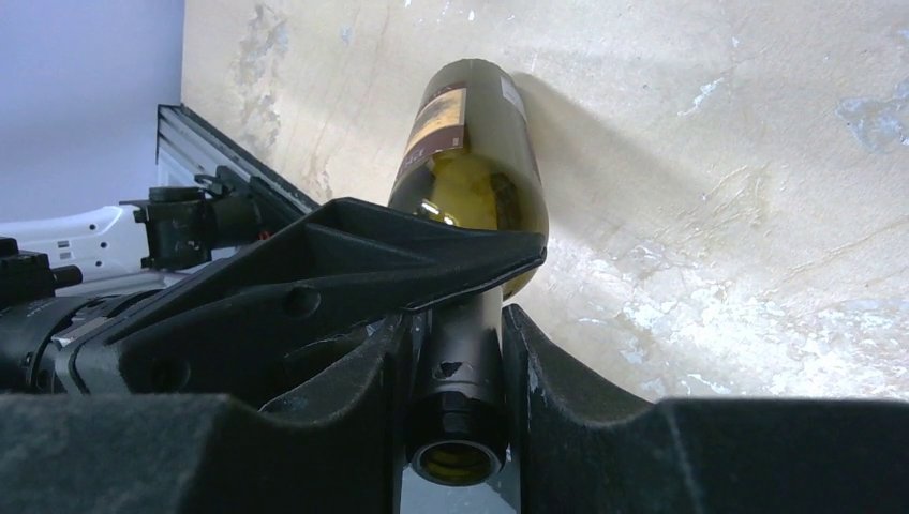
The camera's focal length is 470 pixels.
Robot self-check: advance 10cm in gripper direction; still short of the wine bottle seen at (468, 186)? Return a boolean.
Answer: false
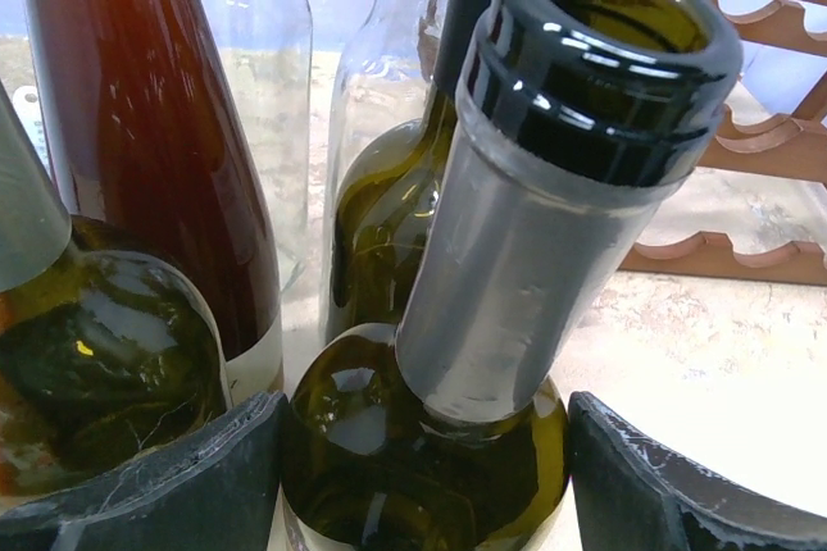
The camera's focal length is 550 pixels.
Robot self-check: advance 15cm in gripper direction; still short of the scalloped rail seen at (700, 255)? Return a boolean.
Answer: true
